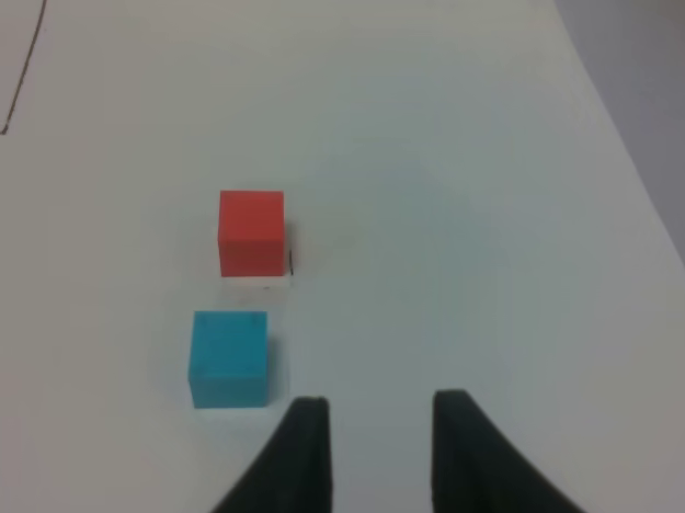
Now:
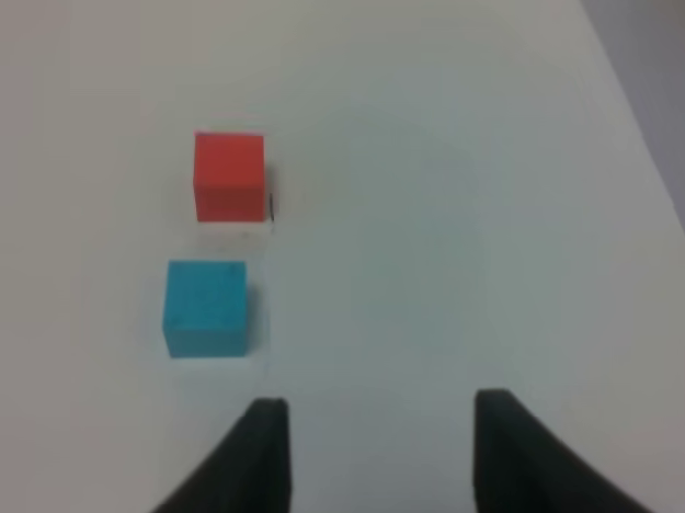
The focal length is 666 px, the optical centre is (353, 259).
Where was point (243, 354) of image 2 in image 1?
[264, 405]
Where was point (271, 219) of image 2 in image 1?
[290, 274]
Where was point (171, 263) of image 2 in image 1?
[196, 314]
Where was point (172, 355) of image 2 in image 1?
[195, 406]
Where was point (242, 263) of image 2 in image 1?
[264, 313]
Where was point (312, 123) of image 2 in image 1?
[329, 183]
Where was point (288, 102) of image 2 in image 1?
[306, 164]
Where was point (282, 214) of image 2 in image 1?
[301, 269]
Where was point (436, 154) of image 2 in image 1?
[449, 210]
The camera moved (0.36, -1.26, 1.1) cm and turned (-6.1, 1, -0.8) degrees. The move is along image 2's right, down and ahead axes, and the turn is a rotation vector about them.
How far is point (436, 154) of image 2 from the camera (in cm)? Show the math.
In image 1: (449, 210)
Lens distortion: small
With the camera's turn undone = (449, 210) rotated by (6.1, -1, 0.8) degrees = (440, 139)
Disparity in y = 139 − 154 = -15 px
Pixels from centre = 139 − 259 = -120 px
Depth = (focal length × move down − pixels from centre × move ahead) ÷ disparity = (666 × (-1.26) − (-120) × 1.1) ÷ (-15) = (-839.16 − (-132)) ÷ (-15) = -707.16 ÷ (-15) = 47.1 cm
